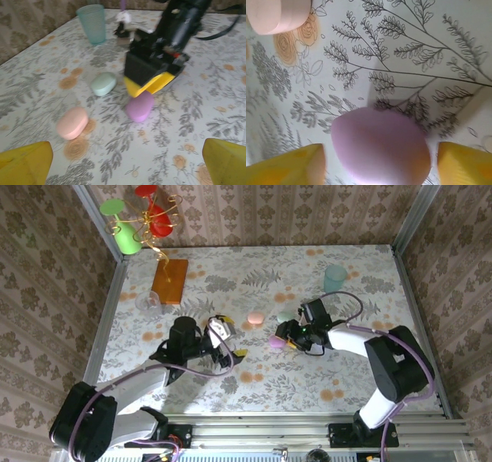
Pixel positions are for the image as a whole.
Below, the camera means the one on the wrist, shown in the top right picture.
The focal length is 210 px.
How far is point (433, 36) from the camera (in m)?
0.093
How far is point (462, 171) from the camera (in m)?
0.068
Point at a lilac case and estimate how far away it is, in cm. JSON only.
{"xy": [380, 152], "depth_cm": 8.8}
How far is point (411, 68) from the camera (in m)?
0.105
